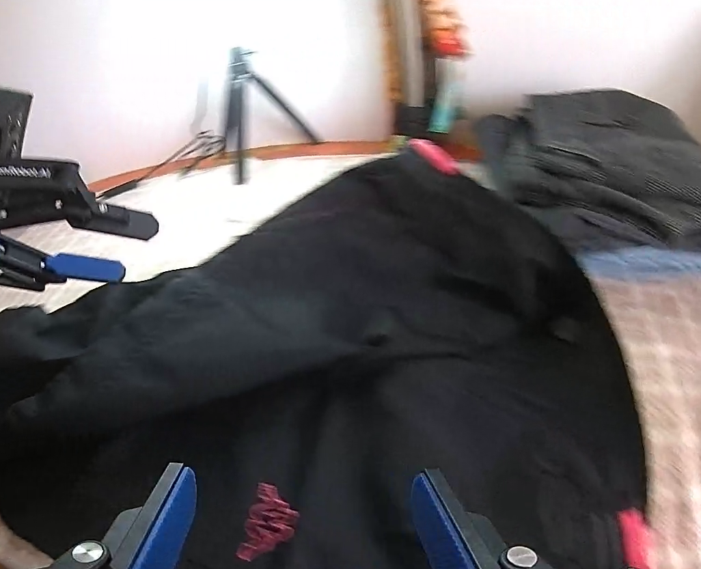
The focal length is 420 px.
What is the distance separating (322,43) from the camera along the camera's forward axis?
1.785 feet

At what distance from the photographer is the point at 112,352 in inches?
9.48

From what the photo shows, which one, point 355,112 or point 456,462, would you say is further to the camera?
point 355,112

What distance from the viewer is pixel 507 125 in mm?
465

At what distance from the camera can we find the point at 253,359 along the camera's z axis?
245 mm

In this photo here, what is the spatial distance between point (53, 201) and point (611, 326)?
334 mm

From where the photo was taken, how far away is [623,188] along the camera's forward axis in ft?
0.986

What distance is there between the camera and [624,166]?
0.302m

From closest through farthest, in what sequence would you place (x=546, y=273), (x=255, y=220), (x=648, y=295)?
(x=546, y=273), (x=648, y=295), (x=255, y=220)

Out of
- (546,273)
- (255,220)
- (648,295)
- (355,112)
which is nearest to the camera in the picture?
(546,273)

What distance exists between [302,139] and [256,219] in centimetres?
25.4

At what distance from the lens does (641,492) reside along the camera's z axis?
174mm

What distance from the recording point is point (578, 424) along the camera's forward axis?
0.211m

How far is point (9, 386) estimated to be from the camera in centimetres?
26.8

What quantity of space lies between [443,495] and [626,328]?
0.280 metres

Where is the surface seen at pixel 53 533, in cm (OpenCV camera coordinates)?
(-18.1, 14.6, 17.7)

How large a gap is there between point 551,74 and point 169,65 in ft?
1.871

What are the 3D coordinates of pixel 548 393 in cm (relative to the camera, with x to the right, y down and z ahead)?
(12.2, 6.1, 23.1)

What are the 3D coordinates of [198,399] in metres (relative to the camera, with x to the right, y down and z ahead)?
(-0.092, 0.069, 0.238)

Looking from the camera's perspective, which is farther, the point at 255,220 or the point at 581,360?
the point at 255,220

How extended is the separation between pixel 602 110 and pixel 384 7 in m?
0.304

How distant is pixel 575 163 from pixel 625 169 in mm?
48
